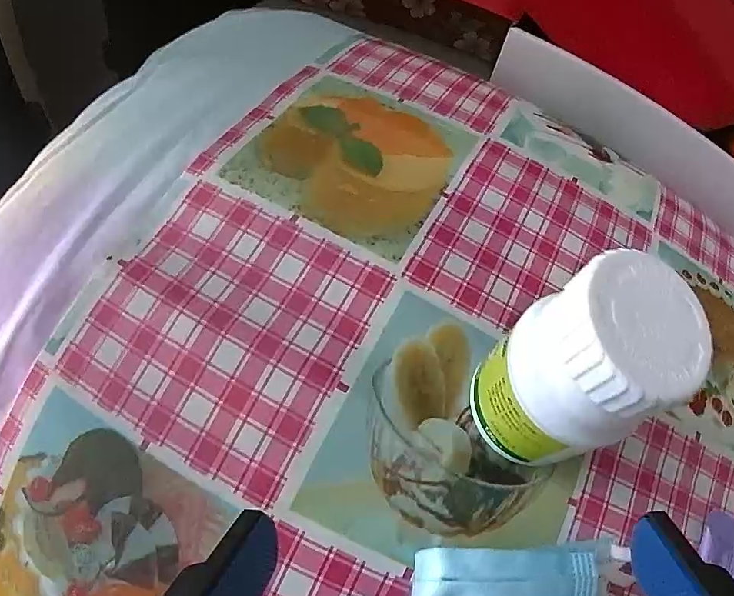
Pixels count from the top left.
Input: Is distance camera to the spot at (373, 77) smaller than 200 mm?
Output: No
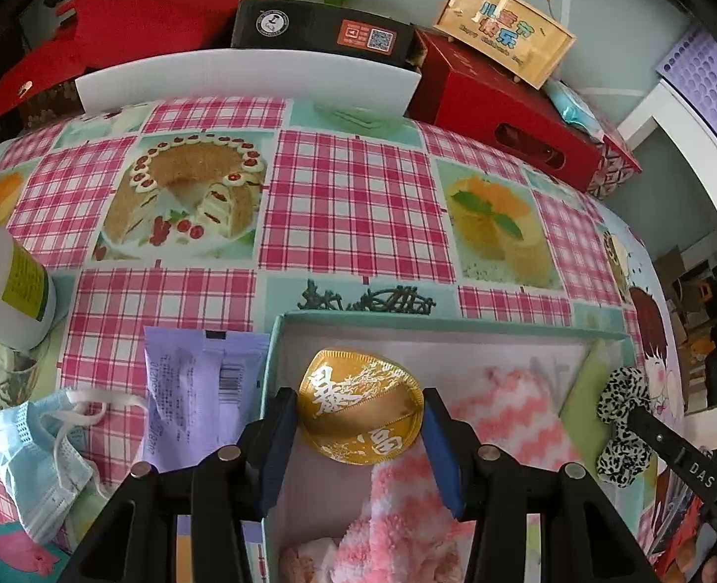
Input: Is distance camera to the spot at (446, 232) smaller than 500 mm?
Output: Yes
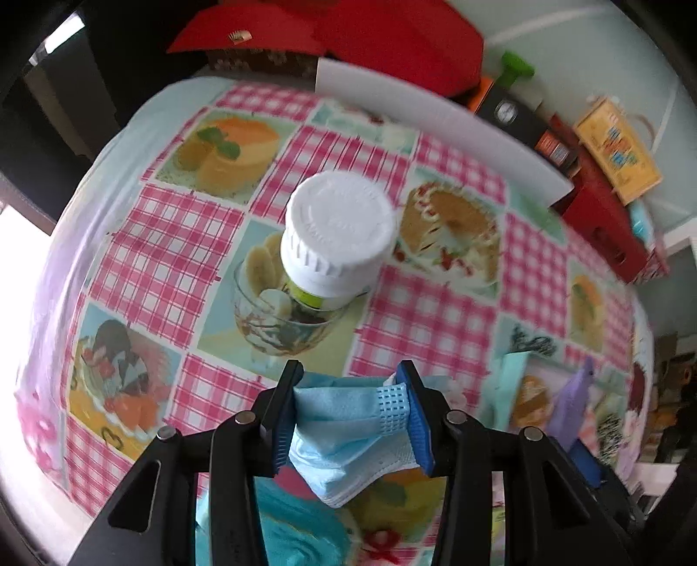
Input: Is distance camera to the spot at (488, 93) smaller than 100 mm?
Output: No
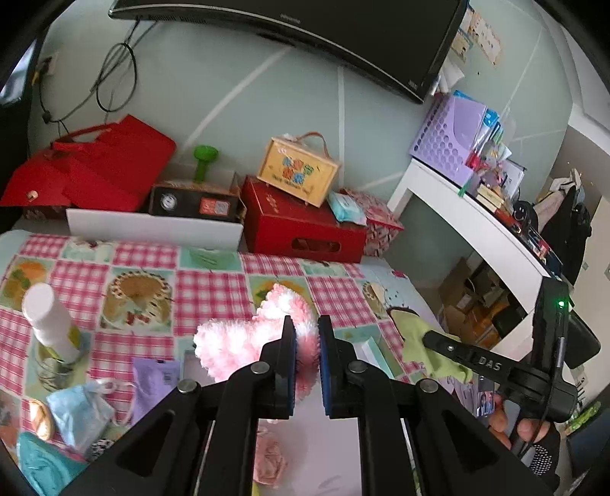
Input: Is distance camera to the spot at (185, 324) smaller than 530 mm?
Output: Yes
